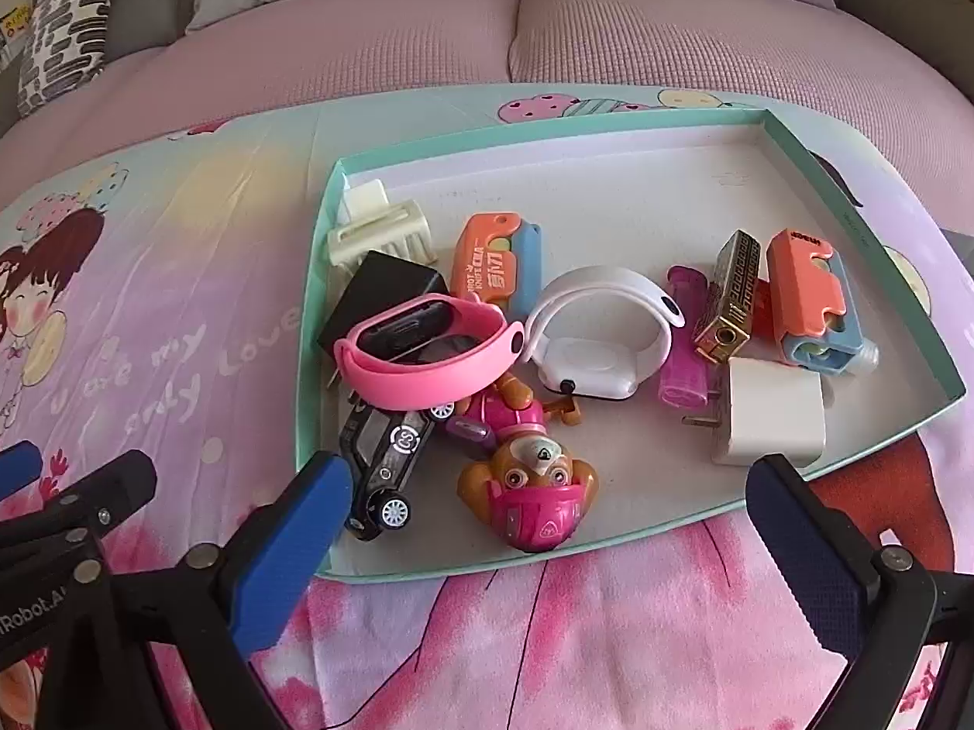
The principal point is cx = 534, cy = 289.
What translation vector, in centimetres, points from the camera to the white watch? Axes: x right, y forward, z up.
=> (2.1, 18.5, -2.0)
